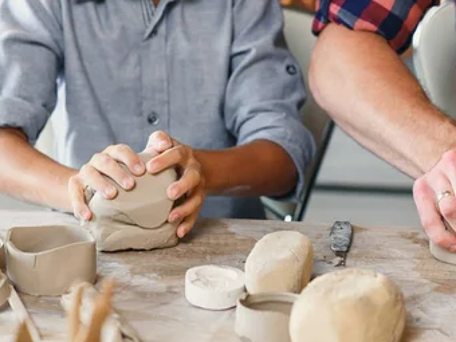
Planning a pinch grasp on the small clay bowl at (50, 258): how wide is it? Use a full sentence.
Width-wise, the small clay bowl at (50, 258) comes in at 8 centimetres.
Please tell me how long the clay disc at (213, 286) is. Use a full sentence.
At full length, the clay disc at (213, 286) measures close to 5 centimetres.
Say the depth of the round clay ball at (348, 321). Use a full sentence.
Judging by eye, the round clay ball at (348, 321) is 131 centimetres from the camera.
